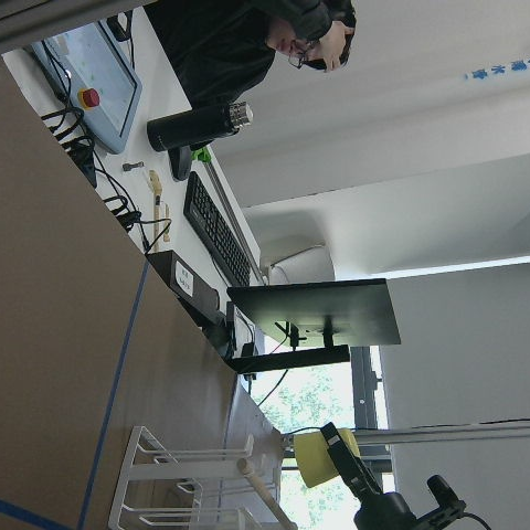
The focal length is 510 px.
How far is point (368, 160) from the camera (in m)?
2.368
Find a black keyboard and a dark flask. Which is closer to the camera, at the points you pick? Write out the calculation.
Black keyboard: pixel (202, 212), depth: about 130.6 cm
Dark flask: pixel (197, 126), depth: about 108.6 cm
Compare the depths: 108.6 < 130.6
Answer: dark flask
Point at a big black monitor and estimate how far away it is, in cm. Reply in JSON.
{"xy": [331, 317], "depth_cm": 114.3}
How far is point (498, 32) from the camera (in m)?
2.416
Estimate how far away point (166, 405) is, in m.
0.806
